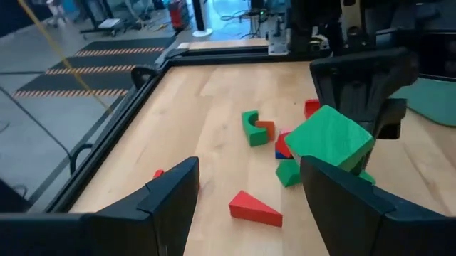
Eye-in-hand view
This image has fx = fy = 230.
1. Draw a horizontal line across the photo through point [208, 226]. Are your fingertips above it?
yes
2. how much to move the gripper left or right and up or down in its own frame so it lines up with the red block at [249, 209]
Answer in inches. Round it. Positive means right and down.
(1, 5)
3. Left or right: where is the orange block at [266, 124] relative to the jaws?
right
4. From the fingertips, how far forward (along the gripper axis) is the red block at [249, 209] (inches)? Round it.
5
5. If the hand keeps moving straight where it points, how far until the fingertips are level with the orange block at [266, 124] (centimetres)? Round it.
26
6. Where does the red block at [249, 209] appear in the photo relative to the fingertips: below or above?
below
